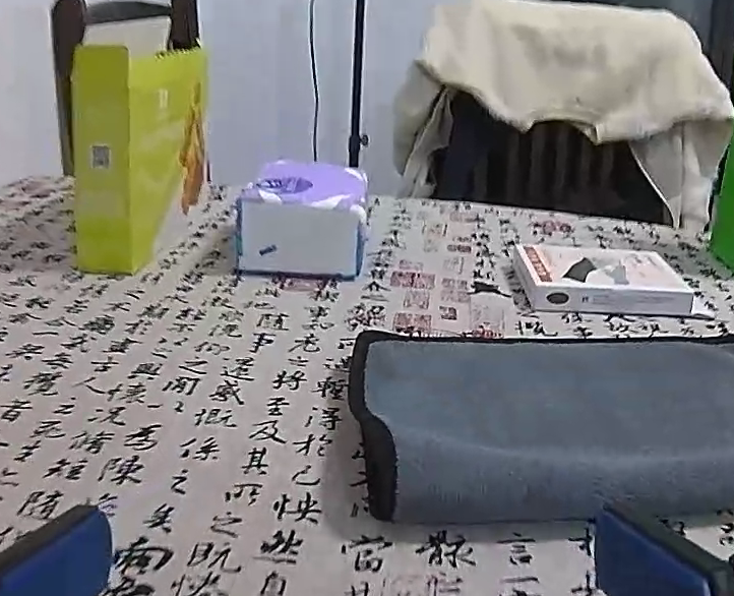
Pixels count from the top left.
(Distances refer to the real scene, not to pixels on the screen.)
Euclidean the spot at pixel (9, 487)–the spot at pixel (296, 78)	163.7 cm
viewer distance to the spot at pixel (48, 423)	37.9 cm
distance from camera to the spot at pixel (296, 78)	183.3 cm
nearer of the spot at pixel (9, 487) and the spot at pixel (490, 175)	The spot at pixel (9, 487)
